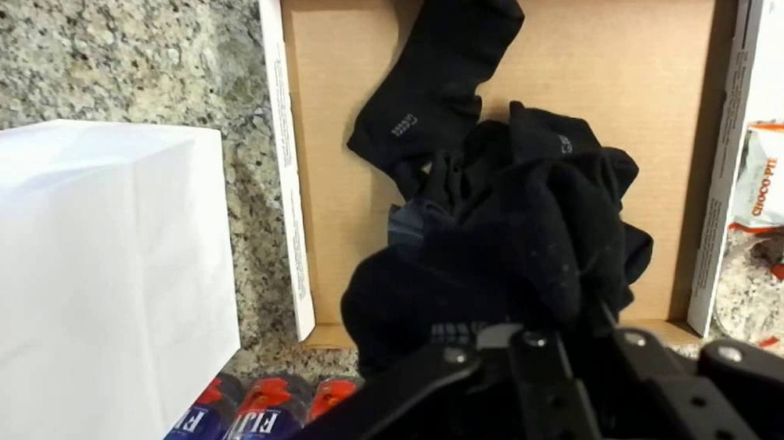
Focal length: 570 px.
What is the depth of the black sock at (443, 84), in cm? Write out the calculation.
Physical size ≈ 8.2 cm
Endpoints: (398, 58), (481, 106)
Size in pixels = √((481 − 398)² + (106 − 58)²) = 96 px
Distance = focal length × physical size ÷ size in pixels = 570 × 8.2 ÷ 96 = 48.7 cm
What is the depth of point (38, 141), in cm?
42.7
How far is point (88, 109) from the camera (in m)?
0.52
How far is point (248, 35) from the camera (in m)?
0.50
